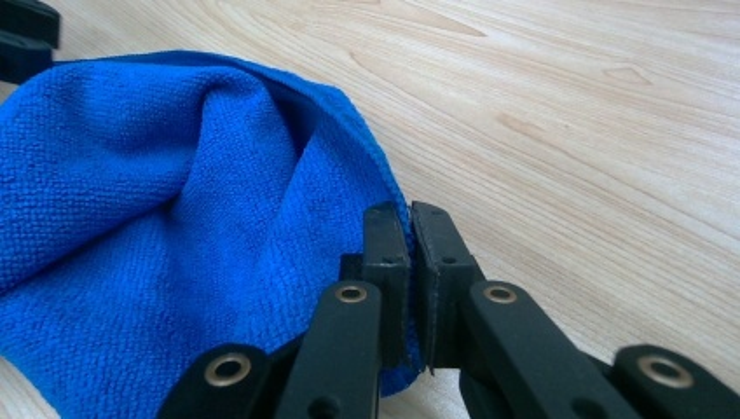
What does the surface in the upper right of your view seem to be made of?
Light wood or wood-look laminate
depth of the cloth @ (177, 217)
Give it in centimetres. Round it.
14
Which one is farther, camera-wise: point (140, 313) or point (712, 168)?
point (712, 168)
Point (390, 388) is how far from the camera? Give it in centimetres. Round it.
9
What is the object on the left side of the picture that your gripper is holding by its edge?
It is a blue cloth.
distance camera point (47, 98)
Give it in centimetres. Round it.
10
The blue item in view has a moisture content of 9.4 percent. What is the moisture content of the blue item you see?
9.4 percent
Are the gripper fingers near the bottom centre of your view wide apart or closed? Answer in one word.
Closed
